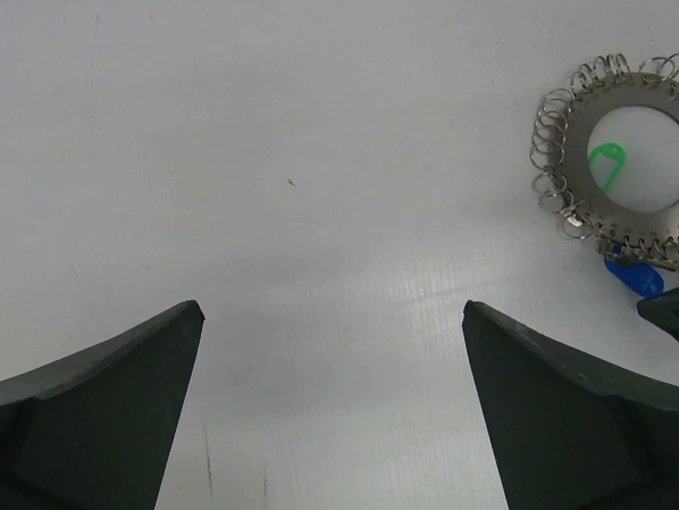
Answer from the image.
Looking through the camera, the point at x=546, y=350 is about 3.9 inches away.
The depth of the point at x=152, y=9 is 14.2 inches.
Of the point at x=519, y=94 and the point at x=539, y=503, the one nearer the lens is the point at x=539, y=503.
Looking at the point at x=58, y=450 and the point at x=405, y=463, what sits nearer the lens is the point at x=58, y=450.
Taking depth into account, the point at x=519, y=94 and the point at x=509, y=89 are 0.4 inches apart.
